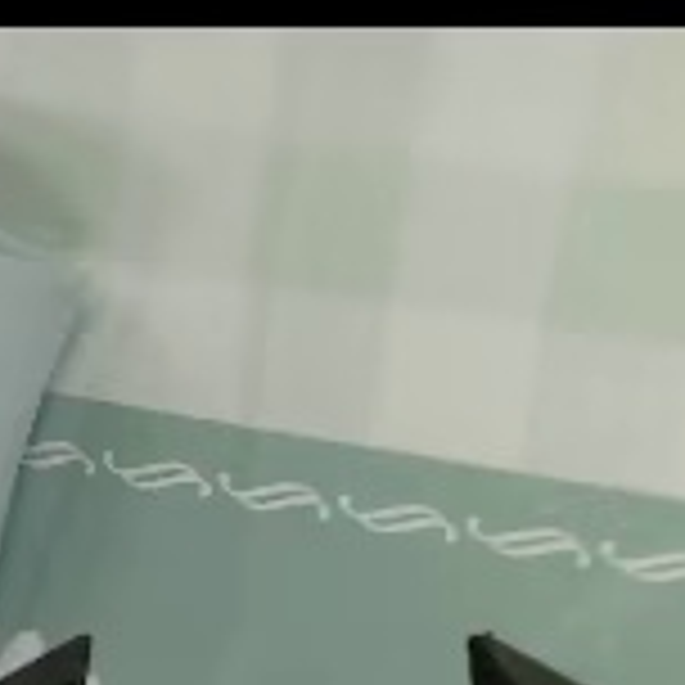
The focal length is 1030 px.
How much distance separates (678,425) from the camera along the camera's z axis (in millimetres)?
273

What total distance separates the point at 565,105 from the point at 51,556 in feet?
0.636

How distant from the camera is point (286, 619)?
29.5 cm

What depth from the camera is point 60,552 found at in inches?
12.07

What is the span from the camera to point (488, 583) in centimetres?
28.4

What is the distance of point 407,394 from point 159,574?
9.2cm

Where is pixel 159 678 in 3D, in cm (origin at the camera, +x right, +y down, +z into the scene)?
(-5.5, 10.2, 30.4)

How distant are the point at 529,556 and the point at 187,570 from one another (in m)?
0.099

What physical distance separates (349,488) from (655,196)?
4.33 inches

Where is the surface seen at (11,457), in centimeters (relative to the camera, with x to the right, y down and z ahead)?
(-10.1, 3.5, 30.7)

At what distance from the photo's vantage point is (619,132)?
0.273 meters

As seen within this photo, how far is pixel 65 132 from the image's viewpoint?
29.6 cm

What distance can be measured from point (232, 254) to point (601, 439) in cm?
11.2

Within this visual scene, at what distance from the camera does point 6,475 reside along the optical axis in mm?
308

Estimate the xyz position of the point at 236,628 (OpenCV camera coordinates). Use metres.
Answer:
(-0.031, 0.085, 0.298)

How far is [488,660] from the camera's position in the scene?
0.179m

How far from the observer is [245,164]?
0.289 meters

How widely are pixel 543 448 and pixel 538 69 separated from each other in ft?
0.318
